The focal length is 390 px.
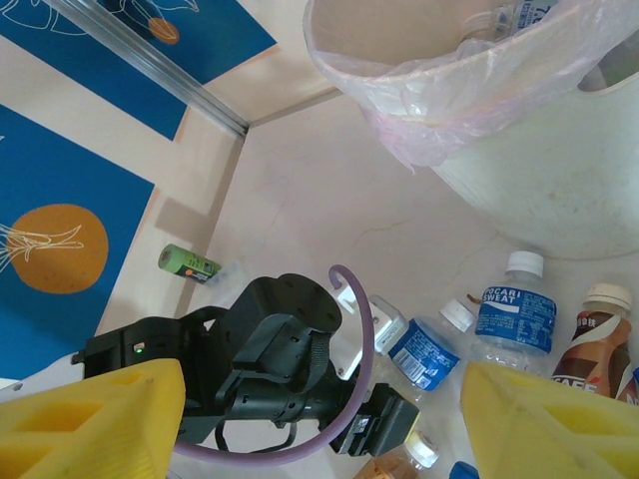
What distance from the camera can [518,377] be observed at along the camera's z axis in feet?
0.270

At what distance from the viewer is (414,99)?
20.1 centimetres

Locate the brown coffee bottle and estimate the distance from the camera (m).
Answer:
(599, 339), 0.310 m

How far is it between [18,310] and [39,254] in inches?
3.79

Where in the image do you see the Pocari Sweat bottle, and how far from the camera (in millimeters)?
(514, 314), 341 millimeters

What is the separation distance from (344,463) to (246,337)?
0.288 metres

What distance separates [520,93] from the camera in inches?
6.86

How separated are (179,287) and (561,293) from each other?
0.728 meters

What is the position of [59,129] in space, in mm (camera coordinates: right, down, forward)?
(-464, -198, 697)

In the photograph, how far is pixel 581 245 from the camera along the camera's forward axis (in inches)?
13.54

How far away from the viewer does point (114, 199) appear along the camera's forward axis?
76.4 centimetres

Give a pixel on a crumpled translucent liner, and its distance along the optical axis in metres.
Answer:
[439, 110], 0.200 metres

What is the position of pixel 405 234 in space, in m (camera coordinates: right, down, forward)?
(0.117, -0.007, 0.522)

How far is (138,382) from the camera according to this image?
0.255ft

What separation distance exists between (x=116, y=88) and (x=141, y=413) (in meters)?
0.858

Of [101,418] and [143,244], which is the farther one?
[143,244]

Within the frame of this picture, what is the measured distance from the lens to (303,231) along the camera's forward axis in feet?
2.163

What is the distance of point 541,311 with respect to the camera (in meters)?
0.342

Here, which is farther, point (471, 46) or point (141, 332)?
point (141, 332)
